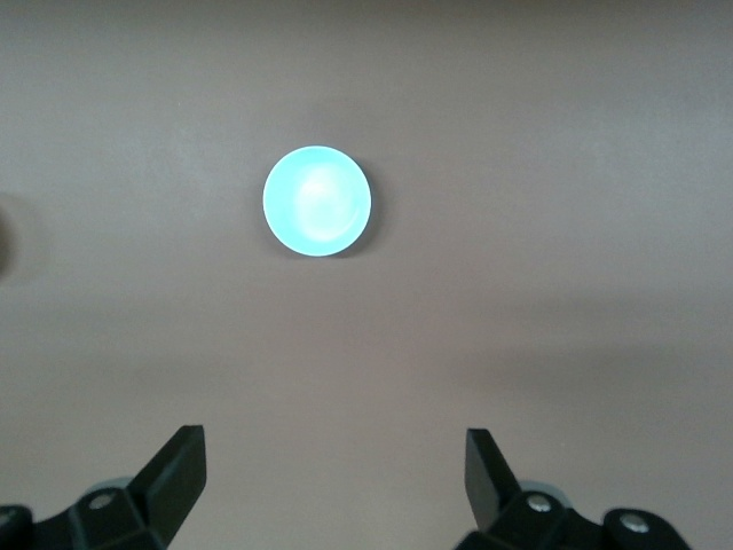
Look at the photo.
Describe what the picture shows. A round, pale turquoise object sits on a plain greyish surface, with the two dark jaws of a gripper reaching in from the bottom corners.
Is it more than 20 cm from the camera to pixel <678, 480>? Yes
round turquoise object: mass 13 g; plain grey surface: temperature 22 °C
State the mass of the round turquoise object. 13 g
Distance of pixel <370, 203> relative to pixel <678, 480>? Roughly 51.2 cm in a straight line.
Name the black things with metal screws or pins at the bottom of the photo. Gripper fingers
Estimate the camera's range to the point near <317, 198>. Roughly 52.3 cm.
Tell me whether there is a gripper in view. Yes, there is.
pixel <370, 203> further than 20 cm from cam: Yes
